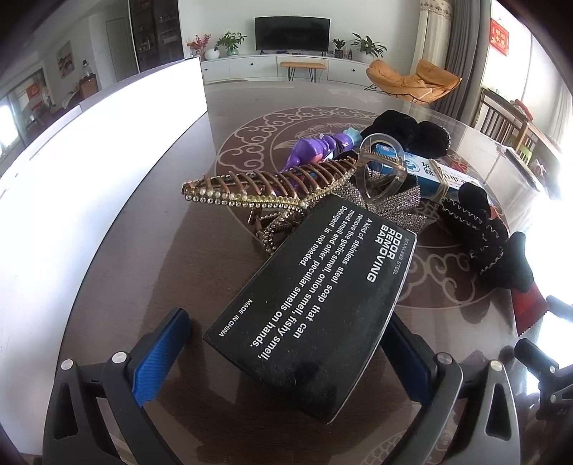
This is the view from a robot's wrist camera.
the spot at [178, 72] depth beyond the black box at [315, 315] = 10.6 centimeters
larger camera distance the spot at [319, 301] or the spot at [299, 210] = the spot at [299, 210]
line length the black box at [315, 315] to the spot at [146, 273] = 11.4 centimeters
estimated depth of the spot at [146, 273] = 12.8 centimeters
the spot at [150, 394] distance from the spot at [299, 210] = 11.0 centimeters
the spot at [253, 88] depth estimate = 37.3 centimeters
